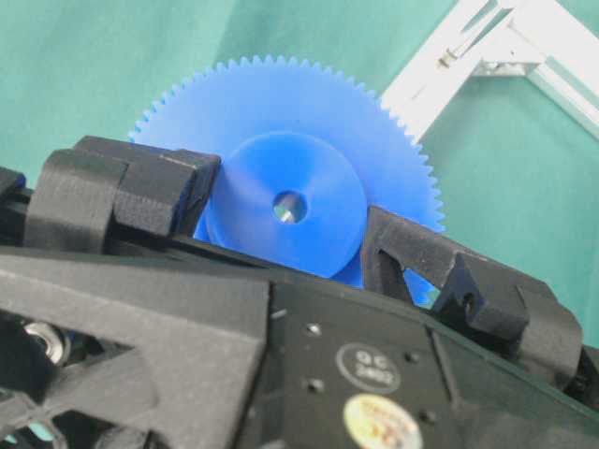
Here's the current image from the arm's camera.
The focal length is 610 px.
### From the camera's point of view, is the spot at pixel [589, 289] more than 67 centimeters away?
Nope.

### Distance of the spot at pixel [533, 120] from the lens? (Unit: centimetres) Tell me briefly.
The spot at pixel [533, 120] lies at roughly 28.1 centimeters from the camera.

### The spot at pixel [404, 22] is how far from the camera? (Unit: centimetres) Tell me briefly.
The spot at pixel [404, 22] has a depth from the camera of 26.5 centimeters.

